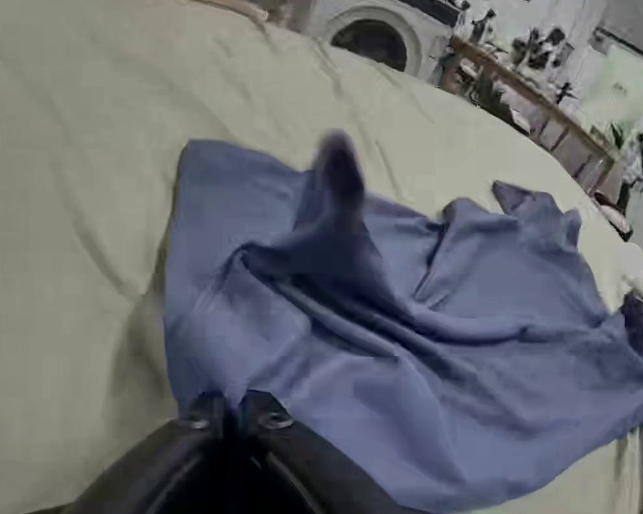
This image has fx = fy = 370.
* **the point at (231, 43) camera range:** 21.5 inches.
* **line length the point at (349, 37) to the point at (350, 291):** 57.2 inches.
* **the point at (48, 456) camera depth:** 4.6 inches.
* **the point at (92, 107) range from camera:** 10.4 inches.
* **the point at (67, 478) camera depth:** 4.6 inches.
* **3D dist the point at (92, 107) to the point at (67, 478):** 11.6 inches.
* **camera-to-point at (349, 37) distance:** 53.8 inches.
